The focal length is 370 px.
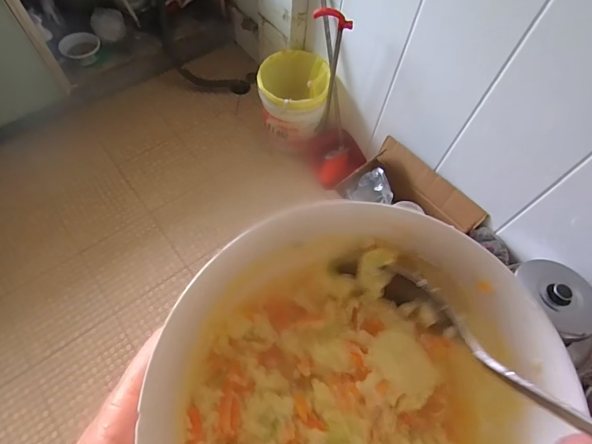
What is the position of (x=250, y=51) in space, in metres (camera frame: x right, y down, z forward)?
(-0.237, -0.884, 1.927)

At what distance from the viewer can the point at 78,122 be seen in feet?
5.527

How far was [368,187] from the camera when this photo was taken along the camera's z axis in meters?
1.352

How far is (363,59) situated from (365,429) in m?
1.479

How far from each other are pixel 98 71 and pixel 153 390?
1.989 meters

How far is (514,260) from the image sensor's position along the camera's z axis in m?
1.389

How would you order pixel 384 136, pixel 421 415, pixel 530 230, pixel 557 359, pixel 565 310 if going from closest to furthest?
pixel 557 359 < pixel 421 415 < pixel 565 310 < pixel 530 230 < pixel 384 136

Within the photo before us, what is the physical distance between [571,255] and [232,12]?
5.907 ft

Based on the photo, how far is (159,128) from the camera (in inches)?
71.56

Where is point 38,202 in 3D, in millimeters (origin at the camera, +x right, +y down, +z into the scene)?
(-1028, -77, 1482)

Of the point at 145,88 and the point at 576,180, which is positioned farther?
the point at 145,88

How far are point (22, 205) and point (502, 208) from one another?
1821 mm

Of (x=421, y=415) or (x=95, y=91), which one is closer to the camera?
(x=421, y=415)

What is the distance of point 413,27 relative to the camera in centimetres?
112.7

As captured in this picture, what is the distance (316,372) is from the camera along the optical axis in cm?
14.4

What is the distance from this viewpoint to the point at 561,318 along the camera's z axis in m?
1.134

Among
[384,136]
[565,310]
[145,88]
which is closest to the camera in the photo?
[565,310]

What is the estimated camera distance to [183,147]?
1758 millimetres

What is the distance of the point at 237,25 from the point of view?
1896 millimetres

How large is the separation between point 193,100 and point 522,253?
1.644 m

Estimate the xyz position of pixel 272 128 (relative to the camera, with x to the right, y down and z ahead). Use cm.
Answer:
(-10.4, -41.9, 166.9)

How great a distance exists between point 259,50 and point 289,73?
362 mm

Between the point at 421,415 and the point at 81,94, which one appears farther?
the point at 81,94
